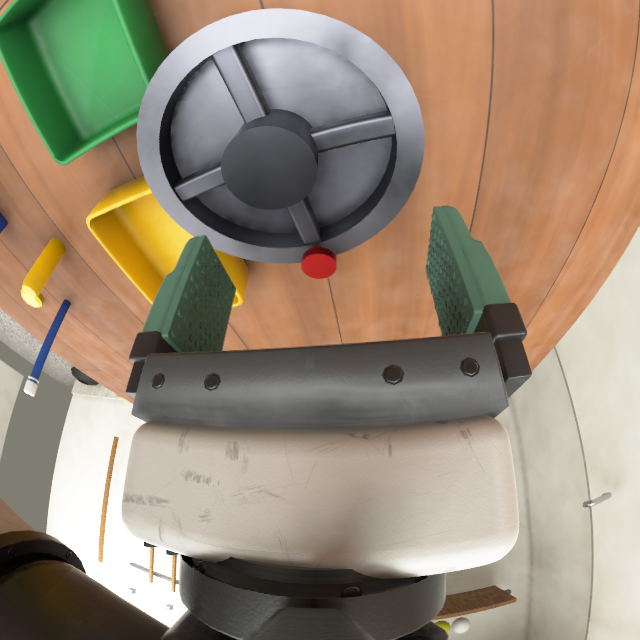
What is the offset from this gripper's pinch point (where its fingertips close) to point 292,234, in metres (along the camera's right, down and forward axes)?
(-0.015, -0.014, 0.023)

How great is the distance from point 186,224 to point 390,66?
11.3 centimetres

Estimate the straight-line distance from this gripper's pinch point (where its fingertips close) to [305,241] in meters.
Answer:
0.020

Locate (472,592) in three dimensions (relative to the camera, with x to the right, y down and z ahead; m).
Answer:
(1.116, 1.994, 1.313)

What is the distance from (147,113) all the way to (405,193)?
4.42 inches

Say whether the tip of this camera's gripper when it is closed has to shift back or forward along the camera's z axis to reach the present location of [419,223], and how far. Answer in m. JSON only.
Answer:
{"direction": "forward", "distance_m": 0.078}

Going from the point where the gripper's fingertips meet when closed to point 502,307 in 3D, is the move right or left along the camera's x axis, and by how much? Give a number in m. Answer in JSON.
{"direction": "right", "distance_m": 0.051}

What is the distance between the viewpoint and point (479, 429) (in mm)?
52

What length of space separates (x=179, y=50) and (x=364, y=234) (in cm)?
11.3

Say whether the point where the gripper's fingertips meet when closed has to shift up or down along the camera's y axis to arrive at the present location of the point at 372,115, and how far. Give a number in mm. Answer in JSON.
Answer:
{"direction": "up", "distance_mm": 46}

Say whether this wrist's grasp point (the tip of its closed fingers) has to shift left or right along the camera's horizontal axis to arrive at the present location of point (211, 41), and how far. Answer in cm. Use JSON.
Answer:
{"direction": "left", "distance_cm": 3.7}

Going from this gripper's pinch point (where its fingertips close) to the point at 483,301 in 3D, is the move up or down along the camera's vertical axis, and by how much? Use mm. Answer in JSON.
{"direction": "down", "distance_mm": 25}

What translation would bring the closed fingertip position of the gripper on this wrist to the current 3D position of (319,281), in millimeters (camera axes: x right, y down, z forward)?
(-1, -4, 136)

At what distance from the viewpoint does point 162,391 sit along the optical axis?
0.070 m

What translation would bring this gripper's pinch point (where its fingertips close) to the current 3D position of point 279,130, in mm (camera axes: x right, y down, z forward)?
(-14, -33, -42)

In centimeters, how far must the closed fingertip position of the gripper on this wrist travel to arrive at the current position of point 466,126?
12.4

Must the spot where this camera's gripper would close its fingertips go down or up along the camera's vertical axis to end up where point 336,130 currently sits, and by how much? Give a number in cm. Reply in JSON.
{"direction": "up", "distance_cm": 4.1}

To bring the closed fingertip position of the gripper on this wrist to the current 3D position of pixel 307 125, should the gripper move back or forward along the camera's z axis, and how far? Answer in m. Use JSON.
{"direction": "back", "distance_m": 0.029}

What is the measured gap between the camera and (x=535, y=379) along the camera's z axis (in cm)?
181.5

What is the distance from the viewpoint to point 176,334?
94mm
